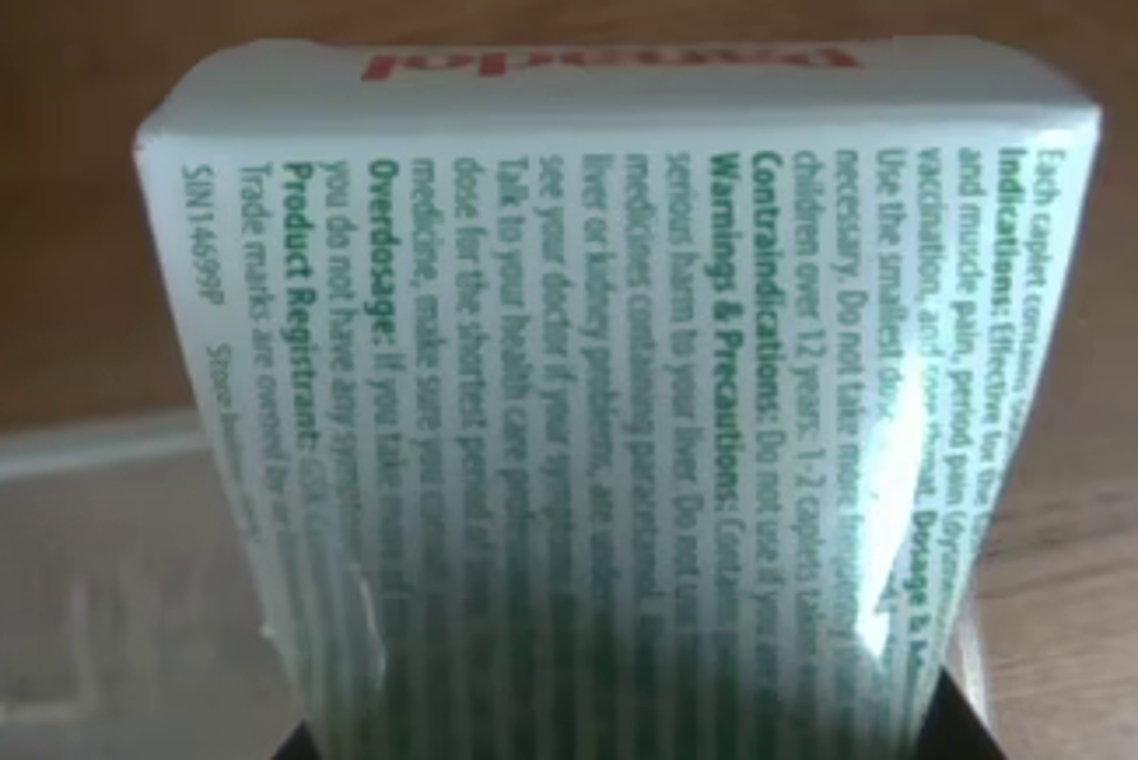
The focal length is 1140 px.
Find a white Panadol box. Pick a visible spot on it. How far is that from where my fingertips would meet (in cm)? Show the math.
Where the fingertips would meet: pixel (572, 690), depth: about 9.5 cm
White Panadol box: pixel (621, 295), depth: about 6.0 cm
Ahead = object depth - fingertip depth = 6.0 - 9.5 = -3.5 cm
Right of the fingertips: about 0.3 cm
Down from the fingertips: about -3.4 cm
Total distance = sqrt(ahead^2 + right^2 + down^2) = sqrt((-3.5)^2 + 0.3^2 + (-3.4)^2) = 4.9 cm
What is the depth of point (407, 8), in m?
0.302
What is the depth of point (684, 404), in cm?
6.2
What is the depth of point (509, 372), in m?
0.061
